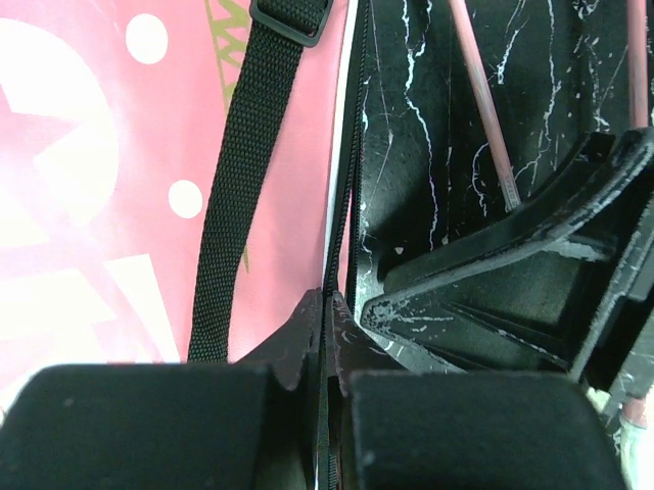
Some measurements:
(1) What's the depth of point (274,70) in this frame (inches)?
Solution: 5.8
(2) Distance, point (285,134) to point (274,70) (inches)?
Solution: 0.9
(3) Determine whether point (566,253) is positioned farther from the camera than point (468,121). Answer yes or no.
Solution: No
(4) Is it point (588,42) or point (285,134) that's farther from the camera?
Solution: point (588,42)
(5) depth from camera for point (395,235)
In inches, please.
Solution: 8.7
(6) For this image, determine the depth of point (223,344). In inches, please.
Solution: 6.6
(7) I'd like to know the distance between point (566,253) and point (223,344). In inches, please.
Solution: 5.3
